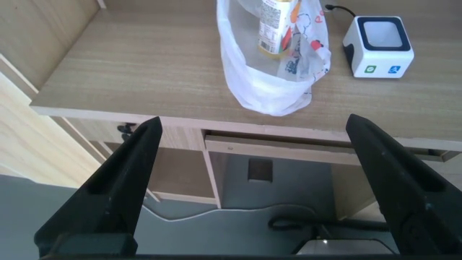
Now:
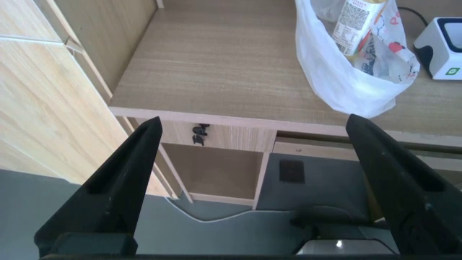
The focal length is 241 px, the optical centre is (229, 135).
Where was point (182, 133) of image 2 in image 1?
[113, 132]
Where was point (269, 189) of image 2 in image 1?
[237, 188]
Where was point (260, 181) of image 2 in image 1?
[212, 180]
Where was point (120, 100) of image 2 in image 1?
[44, 100]
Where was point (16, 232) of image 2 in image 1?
out of view
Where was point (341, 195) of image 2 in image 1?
[307, 193]
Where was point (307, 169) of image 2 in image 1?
[275, 169]
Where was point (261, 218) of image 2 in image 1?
[229, 217]
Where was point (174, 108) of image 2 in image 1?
[93, 107]
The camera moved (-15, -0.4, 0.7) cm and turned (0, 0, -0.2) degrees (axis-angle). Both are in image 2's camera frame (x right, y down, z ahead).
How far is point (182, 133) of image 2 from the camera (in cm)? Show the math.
Same point in image 1: (113, 132)
Lens distortion: small
Without the rotation = (113, 132) rotated by (0, 0, 0.2) degrees = (113, 132)
Disparity in x = 113 − 182 = -69 px
Pixels from centre = 113 − 229 = -116 px
Depth = (focal length × move right − pixels from centre × move ahead) ÷ disparity = (241 × (-15) − (-116) × 0.7) ÷ (-69) = (-3615 − (-81.2)) ÷ (-69) = -3533.8 ÷ (-69) = 51.2 cm
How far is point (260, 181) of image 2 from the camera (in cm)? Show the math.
Same point in image 1: (212, 180)
Lens distortion: small
Without the rotation = (212, 180) rotated by (0, 0, 0.2) degrees = (212, 180)
Disparity in x = 212 − 260 = -48 px
Pixels from centre = 212 − 229 = -17 px
Depth = (focal length × move right − pixels from centre × move ahead) ÷ disparity = (241 × (-15) − (-17) × 0.7) ÷ (-48) = (-3615 − (-11.9)) ÷ (-48) = -3603.1 ÷ (-48) = 75.1 cm
